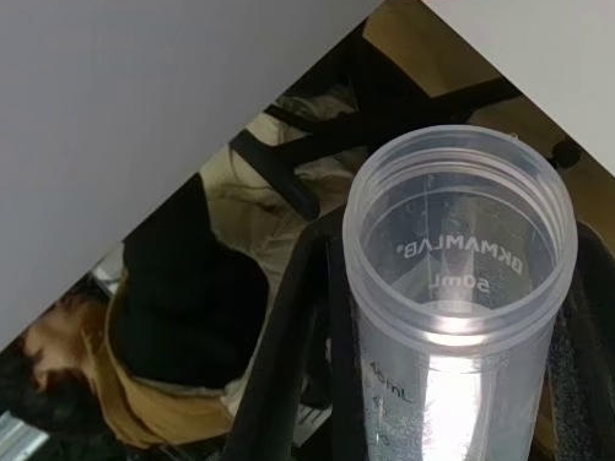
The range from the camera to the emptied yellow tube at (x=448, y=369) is 108 millimetres.
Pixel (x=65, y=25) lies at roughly 472 millimetres from the camera.
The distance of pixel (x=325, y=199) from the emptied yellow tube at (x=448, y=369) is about 961 millimetres.
